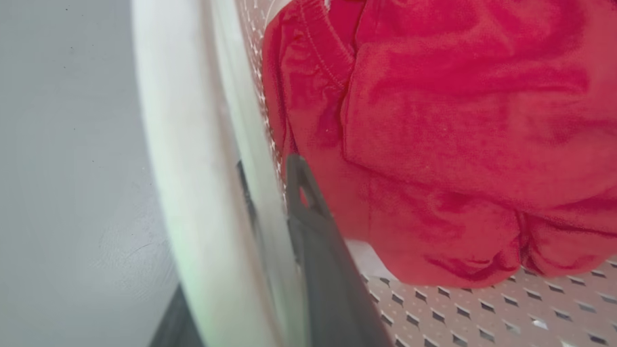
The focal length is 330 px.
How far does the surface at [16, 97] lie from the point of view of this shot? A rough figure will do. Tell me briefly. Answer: Looking through the camera, the surface at [16, 97] is about 38 centimeters away.
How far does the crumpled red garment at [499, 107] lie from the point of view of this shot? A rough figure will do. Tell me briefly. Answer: Looking through the camera, the crumpled red garment at [499, 107] is about 19 centimeters away.
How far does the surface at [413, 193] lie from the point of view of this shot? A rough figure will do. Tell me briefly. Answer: Looking through the camera, the surface at [413, 193] is about 22 centimeters away.
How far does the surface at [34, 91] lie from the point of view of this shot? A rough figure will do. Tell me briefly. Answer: Looking through the camera, the surface at [34, 91] is about 38 centimeters away.
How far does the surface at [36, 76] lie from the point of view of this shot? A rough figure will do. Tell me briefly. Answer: Looking through the camera, the surface at [36, 76] is about 38 centimeters away.
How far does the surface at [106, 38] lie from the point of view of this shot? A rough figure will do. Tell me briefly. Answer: Looking through the camera, the surface at [106, 38] is about 38 centimeters away.
